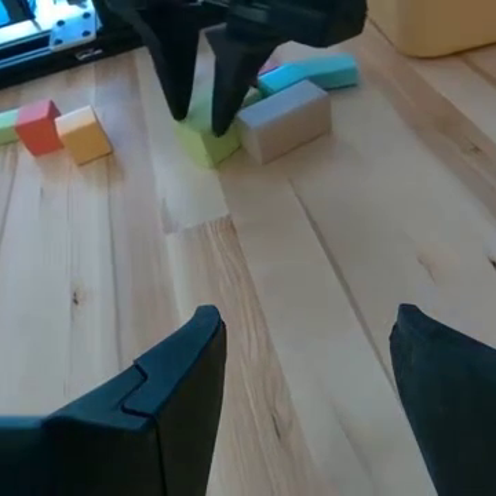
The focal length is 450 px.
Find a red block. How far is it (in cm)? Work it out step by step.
Location: (36, 128)
Edges: (32, 104), (46, 152)
Span in the image = √((46 − 32)² + (152 − 104)²) = 50 px
True span ≈ 3.9 cm
Distance = focal length × true span / span in the image = 450 × 3.9 / 50 = 35.1 cm
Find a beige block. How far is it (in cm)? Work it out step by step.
Location: (287, 119)
Edges: (243, 142), (328, 99)
Span in the image = √((328 − 243)² + (142 − 99)²) = 95 px
True span ≈ 6.6 cm
Distance = focal length × true span / span in the image = 450 × 6.6 / 95 = 31.3 cm
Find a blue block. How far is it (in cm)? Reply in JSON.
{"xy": [331, 70], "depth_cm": 35.1}
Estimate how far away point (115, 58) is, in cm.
47.4
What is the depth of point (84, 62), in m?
0.47
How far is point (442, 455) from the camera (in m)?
0.08
